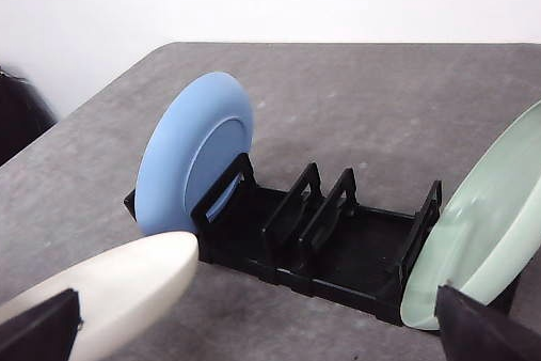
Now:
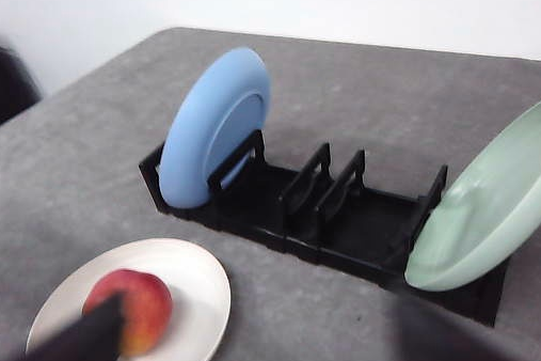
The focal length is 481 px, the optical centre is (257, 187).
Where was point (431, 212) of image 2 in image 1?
[430, 230]
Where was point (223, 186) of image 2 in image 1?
[210, 217]
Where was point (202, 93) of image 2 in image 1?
[168, 130]
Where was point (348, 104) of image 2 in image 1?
[344, 111]
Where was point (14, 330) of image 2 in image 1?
out of view
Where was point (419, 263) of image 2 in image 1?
[418, 290]
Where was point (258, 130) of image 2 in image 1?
[244, 154]
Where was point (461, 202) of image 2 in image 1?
[461, 217]
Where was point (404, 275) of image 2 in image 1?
[400, 308]
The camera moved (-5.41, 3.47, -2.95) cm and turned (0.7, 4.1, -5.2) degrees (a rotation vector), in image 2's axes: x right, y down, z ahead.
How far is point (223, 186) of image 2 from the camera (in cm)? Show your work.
Match in image 1: (210, 217)
Lens distortion: small
With the camera's turn undone = (210, 217) rotated by (-0.7, -4.1, 5.2) degrees = (172, 217)
Parallax in x = 172 - 223 = -51 px
Pixels from centre = 172 - 257 = -85 px
Depth = (focal length * move right - pixels from centre * move ahead) / parallax = (481 * (-5.41) - (-85) * (-2.95)) / (-51) = (-2602.21 - 250.75) / (-51) = -2852.96 / (-51) = 55.9 cm
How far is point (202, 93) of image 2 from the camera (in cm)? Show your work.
Match in image 1: (168, 130)
Lens distortion: small
With the camera's turn undone = (168, 130) rotated by (-0.7, -4.1, 5.2) degrees = (137, 126)
Parallax in x = 137 - 202 = -65 px
Pixels from centre = 137 - 257 = -120 px
Depth = (focal length * move right - pixels from centre * move ahead) / parallax = (481 * (-5.41) - (-120) * (-2.95)) / (-65) = (-2602.21 - 354) / (-65) = -2956.21 / (-65) = 45.5 cm
